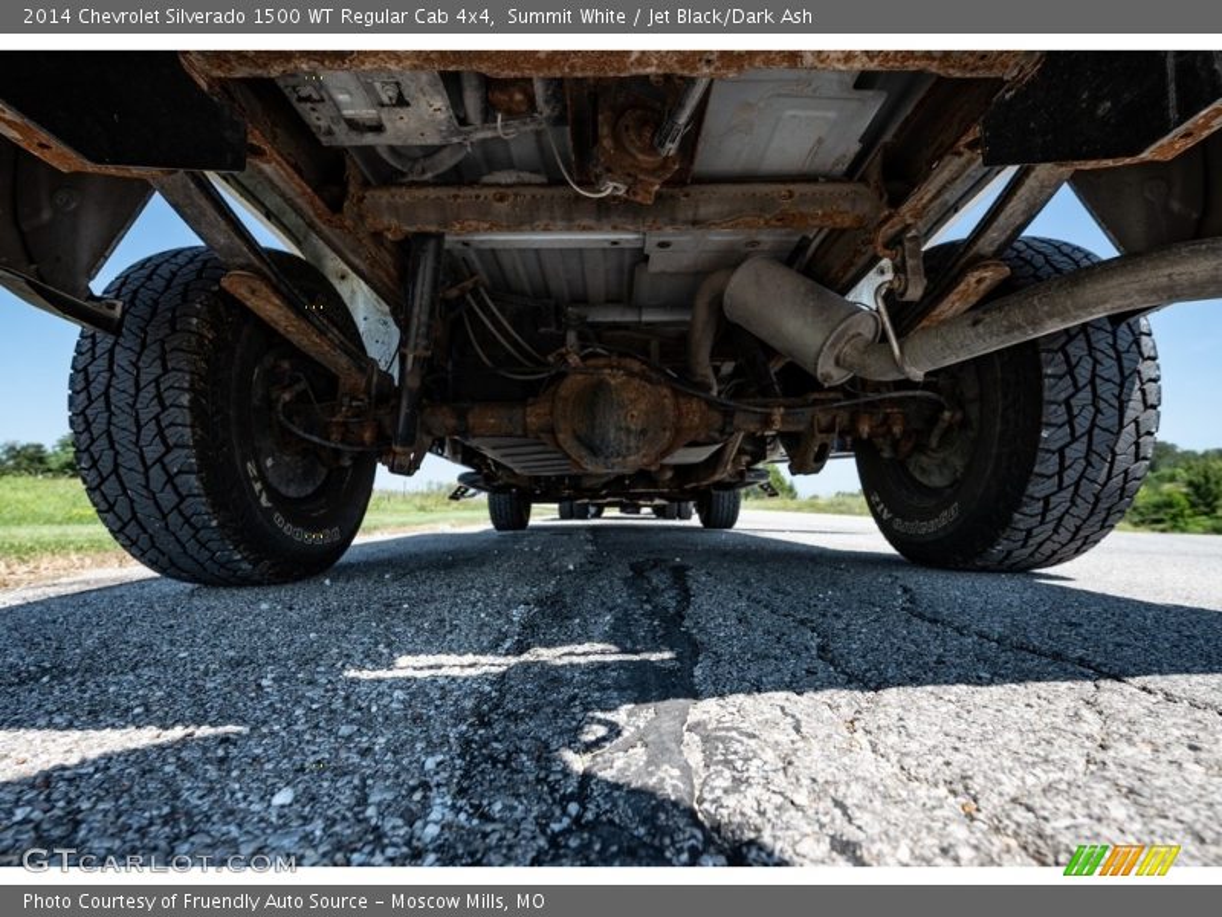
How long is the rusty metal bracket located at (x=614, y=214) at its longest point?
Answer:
1.08 m.
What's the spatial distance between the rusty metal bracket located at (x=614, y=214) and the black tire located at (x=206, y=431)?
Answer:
0.96 m.
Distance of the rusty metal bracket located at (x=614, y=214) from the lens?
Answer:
1.39 m.
